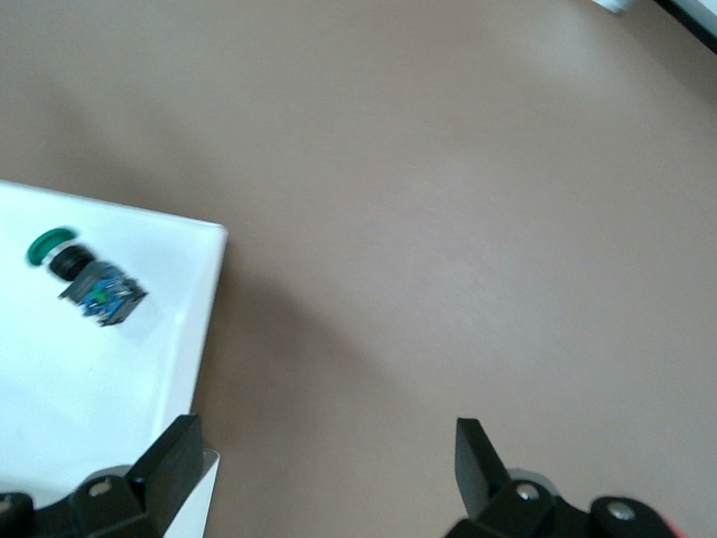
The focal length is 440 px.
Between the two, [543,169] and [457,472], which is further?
[543,169]

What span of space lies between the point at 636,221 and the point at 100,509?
18.15 inches

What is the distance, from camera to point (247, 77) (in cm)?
41.8

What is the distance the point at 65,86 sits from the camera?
42.1cm

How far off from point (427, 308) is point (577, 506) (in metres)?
0.237

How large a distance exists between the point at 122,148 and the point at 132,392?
0.236 meters

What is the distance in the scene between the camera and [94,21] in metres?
0.421

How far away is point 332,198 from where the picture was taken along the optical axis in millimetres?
416

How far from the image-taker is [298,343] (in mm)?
417

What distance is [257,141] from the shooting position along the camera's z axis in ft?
1.369

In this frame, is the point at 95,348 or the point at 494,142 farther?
the point at 494,142

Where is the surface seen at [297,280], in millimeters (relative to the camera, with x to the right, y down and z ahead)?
(-61, 10, 417)

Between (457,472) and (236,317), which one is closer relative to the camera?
(457,472)

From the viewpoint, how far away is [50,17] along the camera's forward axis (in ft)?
1.384

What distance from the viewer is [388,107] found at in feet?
1.363

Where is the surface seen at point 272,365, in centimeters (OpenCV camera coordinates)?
(-8.5, 9.2, 41.7)

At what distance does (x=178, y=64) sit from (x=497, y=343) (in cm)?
41.0

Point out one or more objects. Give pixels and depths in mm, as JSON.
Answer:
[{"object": "button", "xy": [84, 280], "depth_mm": 313}]
